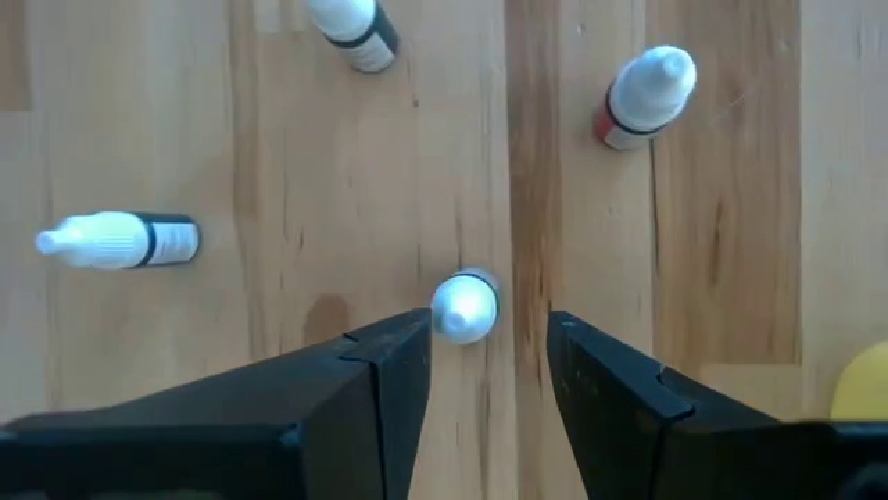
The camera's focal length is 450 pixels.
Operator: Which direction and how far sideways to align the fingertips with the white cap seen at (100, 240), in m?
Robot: left: 0.113 meters
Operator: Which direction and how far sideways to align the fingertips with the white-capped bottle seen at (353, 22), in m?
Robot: left: 0.038 meters
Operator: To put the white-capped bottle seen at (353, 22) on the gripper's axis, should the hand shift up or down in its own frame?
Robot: up
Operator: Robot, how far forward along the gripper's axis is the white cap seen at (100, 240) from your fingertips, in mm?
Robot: 26 millimeters
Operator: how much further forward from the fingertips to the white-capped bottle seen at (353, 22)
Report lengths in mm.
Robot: 43 millimeters
